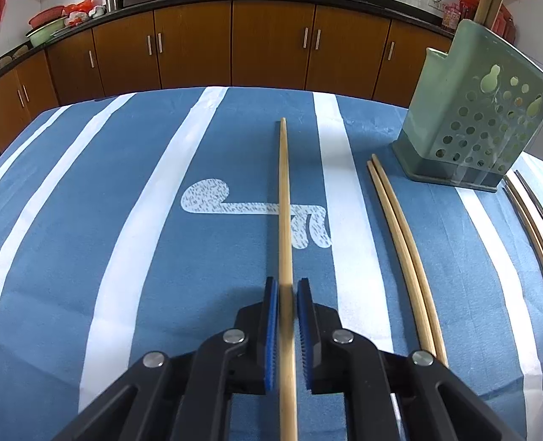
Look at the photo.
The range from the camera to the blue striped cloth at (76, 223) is 0.146 meters.
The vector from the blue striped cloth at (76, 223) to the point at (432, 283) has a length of 0.238 meters.
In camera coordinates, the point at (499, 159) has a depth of 0.165 meters.
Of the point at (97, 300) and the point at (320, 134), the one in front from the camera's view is the point at (97, 300).
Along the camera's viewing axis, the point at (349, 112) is 0.258 meters out.
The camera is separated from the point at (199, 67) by 1.076 meters.
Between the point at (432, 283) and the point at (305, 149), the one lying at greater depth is the point at (305, 149).
